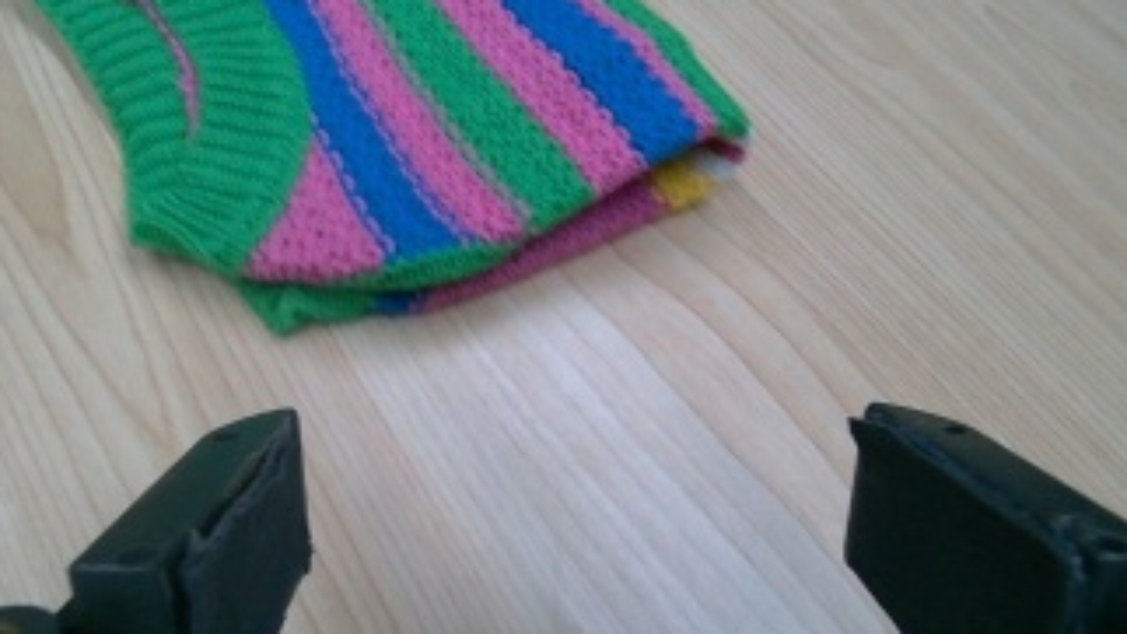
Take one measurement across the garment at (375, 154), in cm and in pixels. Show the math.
True size ≈ 14.4 cm
Opposite edges: (124, 154), (740, 154)
Size in the image = 740 - 124 = 616 px
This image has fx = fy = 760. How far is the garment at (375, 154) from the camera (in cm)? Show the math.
Depth = focal length × true size / size in the image = 760 × 14.4 / 616 = 17.8 cm
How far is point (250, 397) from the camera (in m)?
0.150
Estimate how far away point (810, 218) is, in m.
0.201
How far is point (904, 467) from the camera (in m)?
0.082
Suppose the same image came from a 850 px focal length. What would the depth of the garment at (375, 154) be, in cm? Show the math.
Depth = focal length × true size / size in the image = 850 × 14.4 / 616 = 19.9 cm
